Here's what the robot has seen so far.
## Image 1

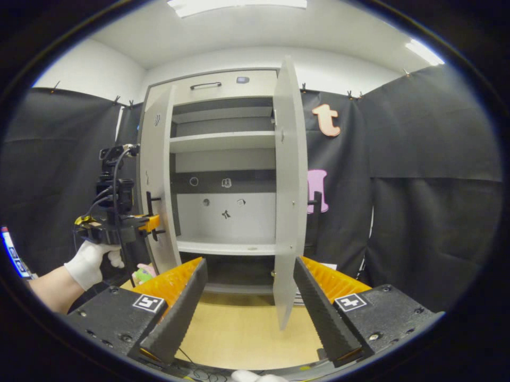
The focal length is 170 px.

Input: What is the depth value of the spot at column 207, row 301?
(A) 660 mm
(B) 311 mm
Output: A
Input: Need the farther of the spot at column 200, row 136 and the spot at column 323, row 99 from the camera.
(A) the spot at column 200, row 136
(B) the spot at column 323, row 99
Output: B
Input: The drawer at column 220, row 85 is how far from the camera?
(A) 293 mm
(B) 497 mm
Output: B
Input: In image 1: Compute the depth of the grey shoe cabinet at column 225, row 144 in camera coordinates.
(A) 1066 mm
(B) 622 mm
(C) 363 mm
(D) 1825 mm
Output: B
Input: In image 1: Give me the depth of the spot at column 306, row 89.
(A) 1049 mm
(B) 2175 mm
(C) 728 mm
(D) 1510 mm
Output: A
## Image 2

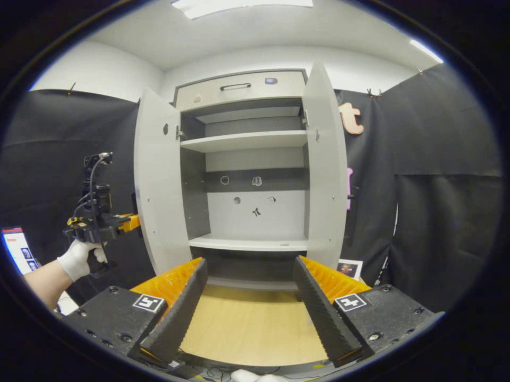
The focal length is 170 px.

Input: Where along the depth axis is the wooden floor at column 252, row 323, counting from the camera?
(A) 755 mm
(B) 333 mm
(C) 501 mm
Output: C
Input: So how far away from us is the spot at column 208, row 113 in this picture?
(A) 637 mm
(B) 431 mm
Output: A
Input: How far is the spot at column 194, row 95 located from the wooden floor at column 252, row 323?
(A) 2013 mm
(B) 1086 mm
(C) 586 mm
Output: B
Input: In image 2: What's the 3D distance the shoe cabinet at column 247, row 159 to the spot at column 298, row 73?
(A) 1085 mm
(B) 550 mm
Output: B
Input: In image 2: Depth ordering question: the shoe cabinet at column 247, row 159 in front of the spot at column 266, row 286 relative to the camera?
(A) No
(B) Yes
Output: A
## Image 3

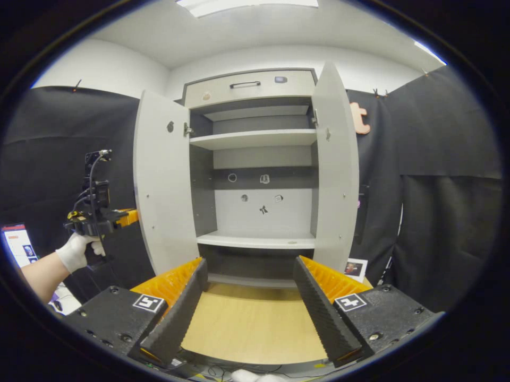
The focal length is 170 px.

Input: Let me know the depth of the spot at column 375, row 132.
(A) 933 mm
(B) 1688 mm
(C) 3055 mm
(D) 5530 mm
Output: A
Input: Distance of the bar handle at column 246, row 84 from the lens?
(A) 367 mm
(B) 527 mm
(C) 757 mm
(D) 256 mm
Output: B
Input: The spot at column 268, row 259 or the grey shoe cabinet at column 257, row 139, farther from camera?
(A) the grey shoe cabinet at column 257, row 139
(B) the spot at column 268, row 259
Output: B
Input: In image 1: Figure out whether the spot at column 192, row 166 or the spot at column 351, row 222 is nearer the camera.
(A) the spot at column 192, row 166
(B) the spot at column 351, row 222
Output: A
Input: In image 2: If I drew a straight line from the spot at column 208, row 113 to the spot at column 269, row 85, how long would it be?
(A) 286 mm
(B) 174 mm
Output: A
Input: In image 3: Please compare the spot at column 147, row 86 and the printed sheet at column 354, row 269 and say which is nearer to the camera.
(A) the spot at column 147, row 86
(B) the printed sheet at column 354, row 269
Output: B
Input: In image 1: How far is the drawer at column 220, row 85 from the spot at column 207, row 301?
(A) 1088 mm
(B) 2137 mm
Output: A
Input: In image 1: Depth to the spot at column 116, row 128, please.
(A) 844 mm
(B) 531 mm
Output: A
